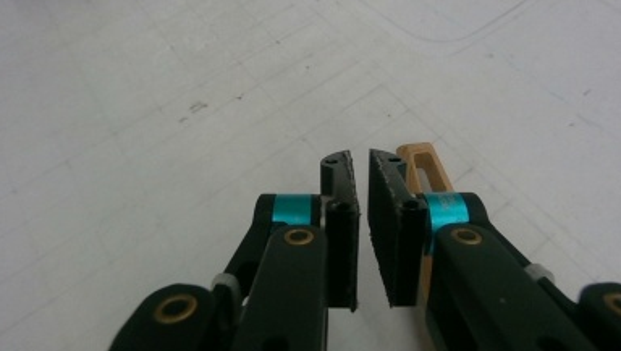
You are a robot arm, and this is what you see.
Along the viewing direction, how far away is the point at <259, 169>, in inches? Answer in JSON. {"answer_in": 6.2}
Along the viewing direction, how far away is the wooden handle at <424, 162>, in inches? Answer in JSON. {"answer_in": 5.6}
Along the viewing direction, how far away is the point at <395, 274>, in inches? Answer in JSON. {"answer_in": 3.0}
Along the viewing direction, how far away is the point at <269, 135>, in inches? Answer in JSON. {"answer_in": 6.5}
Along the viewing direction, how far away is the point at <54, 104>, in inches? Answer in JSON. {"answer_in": 7.3}
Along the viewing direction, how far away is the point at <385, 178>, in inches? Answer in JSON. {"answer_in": 3.4}
